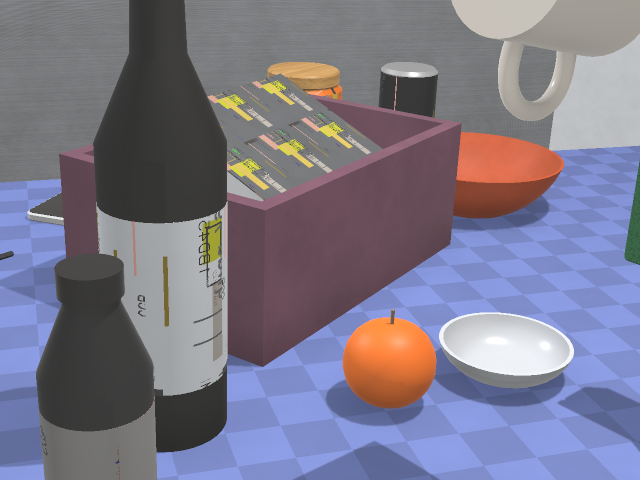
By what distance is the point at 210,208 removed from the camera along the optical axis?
0.538 m

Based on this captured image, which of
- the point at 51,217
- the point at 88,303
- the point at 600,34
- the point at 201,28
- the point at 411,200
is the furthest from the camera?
the point at 201,28

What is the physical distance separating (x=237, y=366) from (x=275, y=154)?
0.181 m

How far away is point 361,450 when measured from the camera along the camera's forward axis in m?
0.590

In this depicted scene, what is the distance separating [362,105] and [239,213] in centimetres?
30.6

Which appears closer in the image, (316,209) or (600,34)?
(600,34)

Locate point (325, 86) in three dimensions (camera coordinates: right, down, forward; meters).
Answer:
(0.006, -0.158, 0.979)

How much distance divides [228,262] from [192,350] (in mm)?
121

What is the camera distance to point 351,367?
61.9 cm

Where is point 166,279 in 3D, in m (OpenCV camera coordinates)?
(-0.087, 0.022, 0.538)

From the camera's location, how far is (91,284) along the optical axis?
1.338 feet

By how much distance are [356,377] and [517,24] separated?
0.890 feet

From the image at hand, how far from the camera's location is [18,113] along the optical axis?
1.319 m

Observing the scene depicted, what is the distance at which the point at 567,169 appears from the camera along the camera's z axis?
115.7 centimetres

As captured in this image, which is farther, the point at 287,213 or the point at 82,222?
the point at 82,222

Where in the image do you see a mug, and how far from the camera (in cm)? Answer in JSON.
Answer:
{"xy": [551, 32], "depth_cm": 43.8}

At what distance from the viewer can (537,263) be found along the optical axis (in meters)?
0.879

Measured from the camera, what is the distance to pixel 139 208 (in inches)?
20.56
